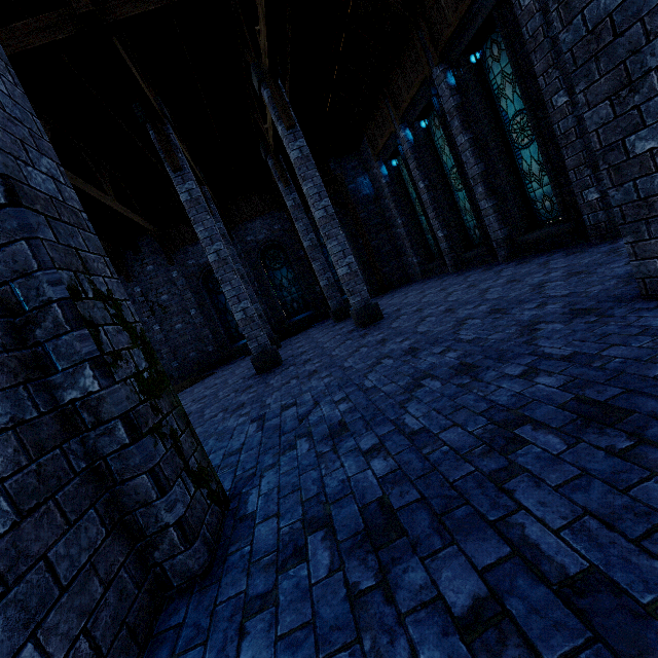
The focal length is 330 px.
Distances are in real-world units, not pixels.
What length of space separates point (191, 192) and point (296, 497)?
8.12 m

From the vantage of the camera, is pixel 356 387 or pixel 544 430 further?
pixel 356 387

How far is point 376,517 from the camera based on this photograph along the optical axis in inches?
77.2

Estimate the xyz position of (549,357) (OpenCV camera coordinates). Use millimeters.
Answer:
(1994, 256, 2975)

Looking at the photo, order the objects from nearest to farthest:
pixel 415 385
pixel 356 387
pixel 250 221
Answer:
pixel 415 385 → pixel 356 387 → pixel 250 221

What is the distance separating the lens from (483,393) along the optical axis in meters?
2.85

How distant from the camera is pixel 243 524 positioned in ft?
8.08

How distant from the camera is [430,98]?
10.0 metres

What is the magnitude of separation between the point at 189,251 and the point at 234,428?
42.2 feet

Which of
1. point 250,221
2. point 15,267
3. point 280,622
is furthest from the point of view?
point 250,221

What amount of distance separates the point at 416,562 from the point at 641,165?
365cm

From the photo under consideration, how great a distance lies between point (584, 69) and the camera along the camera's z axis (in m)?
2.95

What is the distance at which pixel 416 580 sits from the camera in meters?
1.48

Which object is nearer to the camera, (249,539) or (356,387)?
(249,539)

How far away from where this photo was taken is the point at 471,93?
8.53 m

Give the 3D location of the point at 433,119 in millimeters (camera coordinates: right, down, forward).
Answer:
(3457, -6931, 10898)

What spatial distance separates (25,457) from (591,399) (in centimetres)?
323

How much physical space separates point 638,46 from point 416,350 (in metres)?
3.61

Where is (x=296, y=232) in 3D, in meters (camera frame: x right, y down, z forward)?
(-1.56, -4.63, 15.85)

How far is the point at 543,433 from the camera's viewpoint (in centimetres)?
206

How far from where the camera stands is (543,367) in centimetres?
284

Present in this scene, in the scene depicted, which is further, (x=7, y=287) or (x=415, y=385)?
(x=415, y=385)

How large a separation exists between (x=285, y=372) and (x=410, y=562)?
241 inches
